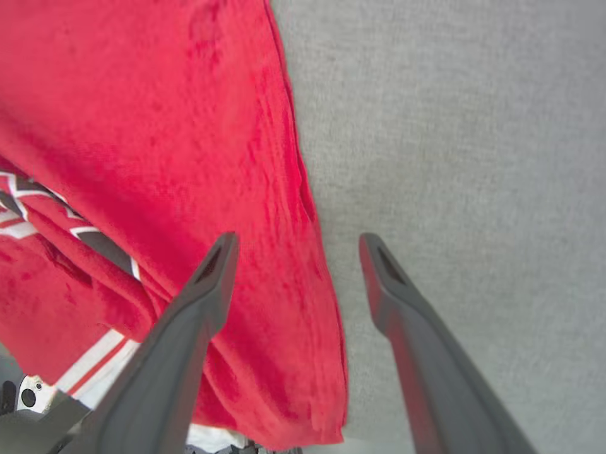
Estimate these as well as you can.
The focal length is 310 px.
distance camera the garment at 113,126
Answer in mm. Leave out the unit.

168

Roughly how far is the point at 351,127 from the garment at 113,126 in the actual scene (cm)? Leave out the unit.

13.4

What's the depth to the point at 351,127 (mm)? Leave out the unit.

173

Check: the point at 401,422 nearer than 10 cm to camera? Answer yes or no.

no

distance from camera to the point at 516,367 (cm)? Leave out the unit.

18.3

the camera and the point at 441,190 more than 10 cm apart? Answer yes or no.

yes

